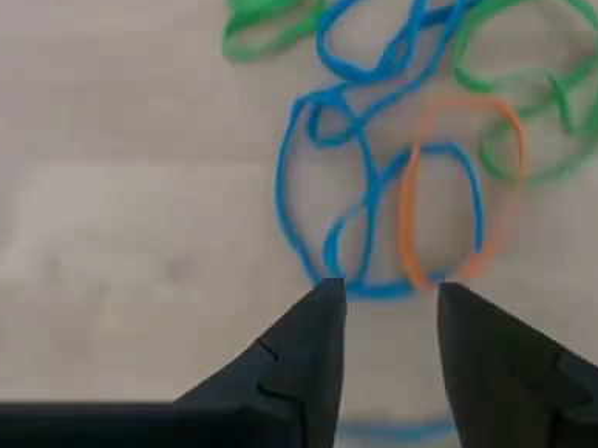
What depth would a depth sensor at the camera report for the surface at (167, 158)? A rough figure will do. Spell it out.
Answer: One hundred ninety-one millimetres.
Distance of the surface at (10, 62) from camera < 130 millimetres? Reply YES or NO.
Answer: NO.
The surface at (17, 366) closer than 400 millimetres to the lens? Reply YES or NO.
Answer: YES.
distance from camera to the surface at (413, 309)? A rough figure will do. Spell it out.
Answer: One hundred eighty-five millimetres.
What is the Euclidean distance between the surface at (226, 223) and the surface at (10, 62)? A rough figure will do. Spell it out.
Answer: One hundred millimetres.
